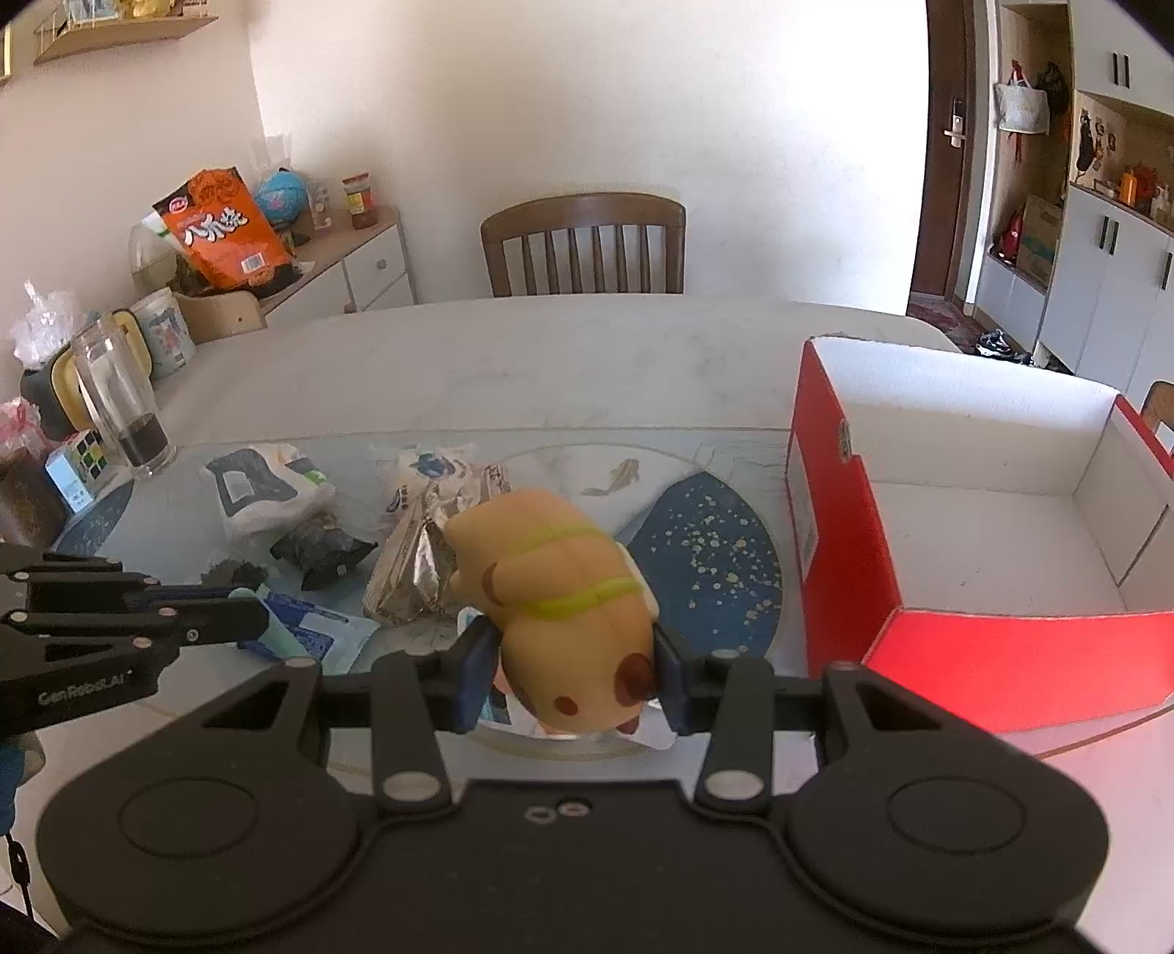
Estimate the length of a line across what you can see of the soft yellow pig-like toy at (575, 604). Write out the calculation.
Physical size ≈ 3.9 cm
Opposite edges: (501, 650), (635, 568)
Size in the image = sqrt((635 - 501)^2 + (650 - 568)^2) = 157 px
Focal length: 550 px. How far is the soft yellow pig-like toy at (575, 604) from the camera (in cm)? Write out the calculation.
Depth = focal length * physical size / size in the image = 550 * 3.9 / 157 = 13.7 cm
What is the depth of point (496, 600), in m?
0.132
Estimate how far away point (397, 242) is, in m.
1.201
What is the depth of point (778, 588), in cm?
30.5
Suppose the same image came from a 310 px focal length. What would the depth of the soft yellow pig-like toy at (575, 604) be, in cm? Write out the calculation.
Depth = focal length * physical size / size in the image = 310 * 3.9 / 157 = 7.7 cm
